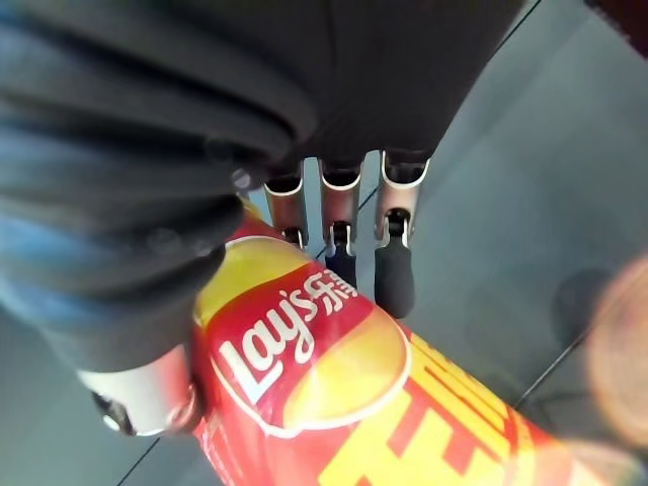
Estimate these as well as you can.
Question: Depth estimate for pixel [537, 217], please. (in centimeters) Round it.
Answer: 29 centimeters

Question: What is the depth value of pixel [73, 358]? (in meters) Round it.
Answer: 0.07 meters

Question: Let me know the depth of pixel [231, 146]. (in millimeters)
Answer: 62 millimeters

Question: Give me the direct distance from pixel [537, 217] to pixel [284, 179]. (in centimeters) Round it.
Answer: 27 centimeters

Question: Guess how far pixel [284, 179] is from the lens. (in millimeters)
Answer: 123 millimeters

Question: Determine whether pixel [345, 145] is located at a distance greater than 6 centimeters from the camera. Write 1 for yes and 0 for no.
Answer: 1

